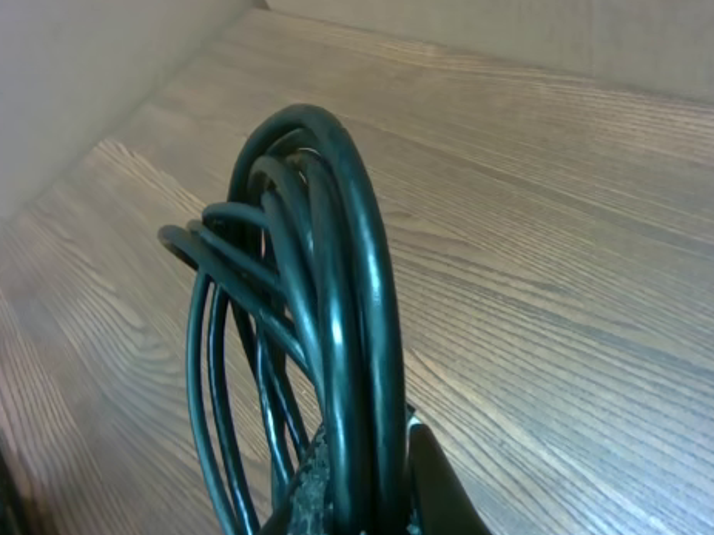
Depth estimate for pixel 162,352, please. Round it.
58cm

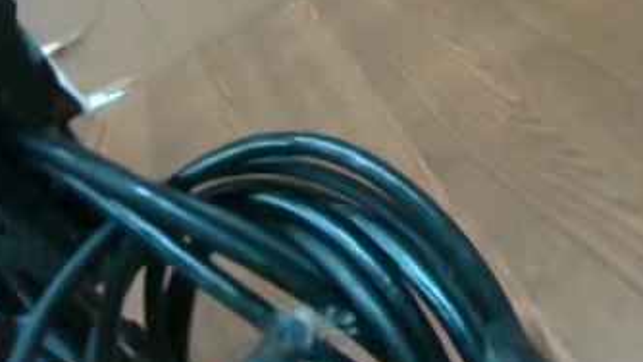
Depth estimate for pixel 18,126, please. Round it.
13cm

